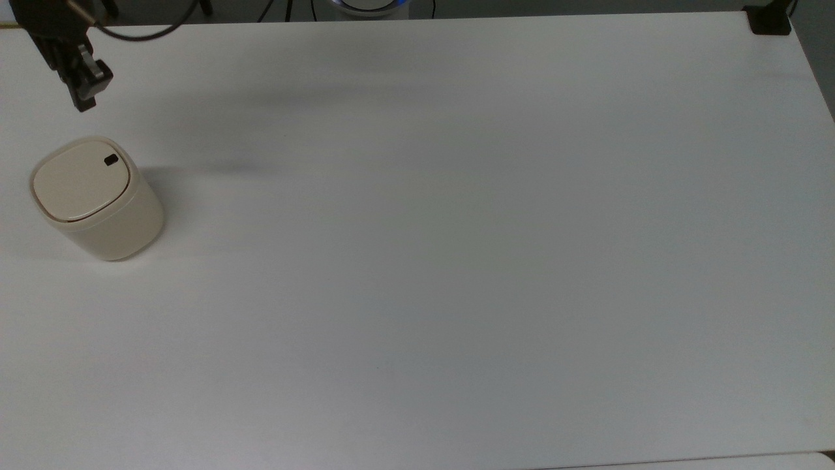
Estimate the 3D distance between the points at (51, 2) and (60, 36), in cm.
3.9
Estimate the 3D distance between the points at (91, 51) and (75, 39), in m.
0.02
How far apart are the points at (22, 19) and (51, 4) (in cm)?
3.9
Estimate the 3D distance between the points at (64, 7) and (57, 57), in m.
0.08
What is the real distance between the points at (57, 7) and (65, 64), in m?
0.08
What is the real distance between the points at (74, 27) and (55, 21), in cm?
1.7
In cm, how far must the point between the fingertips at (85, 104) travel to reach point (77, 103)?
1.8
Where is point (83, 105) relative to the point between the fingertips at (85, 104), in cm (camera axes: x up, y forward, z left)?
-0.5, -1.7, -0.8
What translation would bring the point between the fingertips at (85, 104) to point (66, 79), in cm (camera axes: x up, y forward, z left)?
1.9, -4.0, -0.1
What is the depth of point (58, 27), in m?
0.58
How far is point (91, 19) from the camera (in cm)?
60.2
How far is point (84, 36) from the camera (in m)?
0.60
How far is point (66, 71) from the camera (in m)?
0.64
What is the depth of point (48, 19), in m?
0.57
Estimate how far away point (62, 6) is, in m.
0.56
